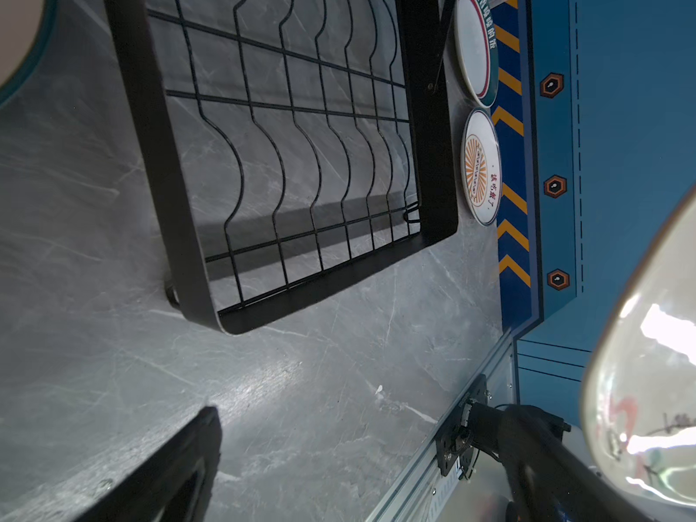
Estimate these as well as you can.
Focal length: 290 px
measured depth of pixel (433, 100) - 32.1 cm.
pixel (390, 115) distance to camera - 34.6 cm.
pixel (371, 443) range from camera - 33.4 cm.
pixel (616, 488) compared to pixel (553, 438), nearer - Pixel (553, 438).
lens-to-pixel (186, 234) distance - 13.5 cm.
